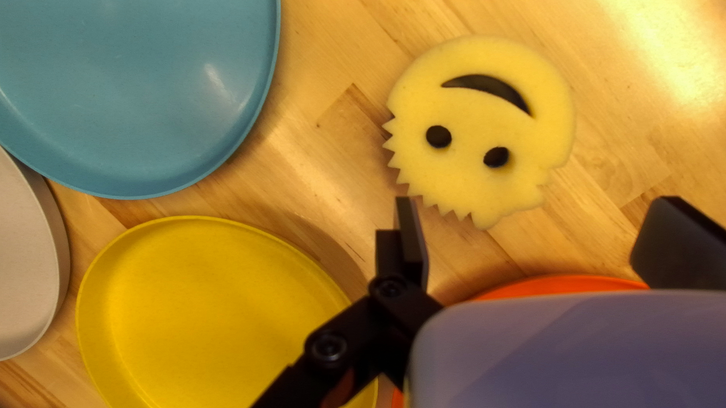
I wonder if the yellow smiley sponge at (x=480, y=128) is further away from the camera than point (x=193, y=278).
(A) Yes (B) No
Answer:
B
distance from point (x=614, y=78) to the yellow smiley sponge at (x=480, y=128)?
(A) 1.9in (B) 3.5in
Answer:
B
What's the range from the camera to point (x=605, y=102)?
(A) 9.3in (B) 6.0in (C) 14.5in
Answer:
A
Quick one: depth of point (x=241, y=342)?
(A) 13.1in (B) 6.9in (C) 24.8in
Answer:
A
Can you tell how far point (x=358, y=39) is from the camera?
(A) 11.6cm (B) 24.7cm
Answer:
B
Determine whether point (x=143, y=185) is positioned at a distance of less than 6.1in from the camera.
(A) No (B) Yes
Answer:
A
